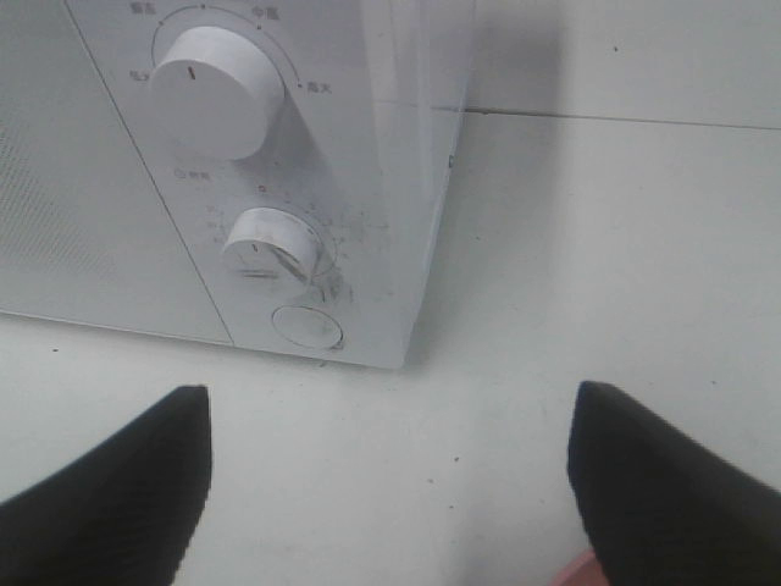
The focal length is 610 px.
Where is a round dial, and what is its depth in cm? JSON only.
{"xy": [215, 86], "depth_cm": 17.5}
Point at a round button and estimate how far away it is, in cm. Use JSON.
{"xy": [305, 326], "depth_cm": 29.4}
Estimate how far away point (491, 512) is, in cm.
27.9
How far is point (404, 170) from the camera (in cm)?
24.7
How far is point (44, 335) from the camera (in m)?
0.360
